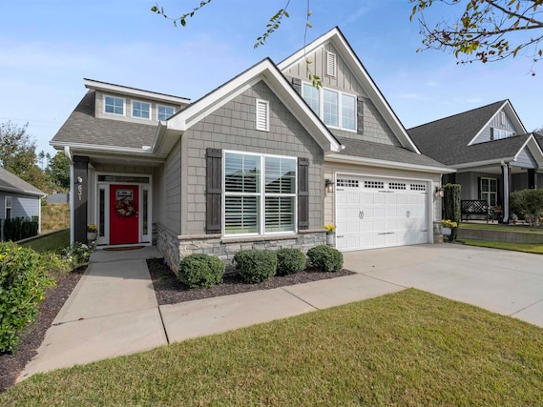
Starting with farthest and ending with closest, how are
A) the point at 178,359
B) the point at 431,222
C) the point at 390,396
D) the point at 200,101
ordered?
1. the point at 431,222
2. the point at 200,101
3. the point at 178,359
4. the point at 390,396

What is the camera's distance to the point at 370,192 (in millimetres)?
9403

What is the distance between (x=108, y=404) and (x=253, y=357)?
1.32 m

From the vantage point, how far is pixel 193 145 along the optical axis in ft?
18.5

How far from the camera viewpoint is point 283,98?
6606 mm

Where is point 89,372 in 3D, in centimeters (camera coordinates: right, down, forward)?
(-181, 168, 272)

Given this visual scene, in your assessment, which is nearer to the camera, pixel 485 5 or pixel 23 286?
pixel 485 5

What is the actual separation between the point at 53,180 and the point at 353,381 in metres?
50.4

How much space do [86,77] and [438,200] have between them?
14.8m

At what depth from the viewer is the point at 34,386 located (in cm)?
250

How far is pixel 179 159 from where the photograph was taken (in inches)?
228

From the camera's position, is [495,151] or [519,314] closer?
[519,314]

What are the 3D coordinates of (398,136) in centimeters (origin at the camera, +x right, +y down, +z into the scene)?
(578, -304, 1196)

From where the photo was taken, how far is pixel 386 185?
9.80 meters

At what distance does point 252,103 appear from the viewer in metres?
6.26

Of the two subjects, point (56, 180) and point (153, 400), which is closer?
point (153, 400)

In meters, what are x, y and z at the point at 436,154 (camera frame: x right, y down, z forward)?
(10.55, -3.11, 16.72)

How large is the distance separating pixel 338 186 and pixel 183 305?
19.9ft

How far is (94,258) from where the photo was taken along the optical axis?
8.13 metres

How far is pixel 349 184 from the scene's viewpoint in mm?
8967

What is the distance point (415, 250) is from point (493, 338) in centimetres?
650

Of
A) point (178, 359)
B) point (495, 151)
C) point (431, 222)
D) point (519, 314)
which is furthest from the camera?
point (495, 151)

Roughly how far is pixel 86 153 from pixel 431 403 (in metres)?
9.45
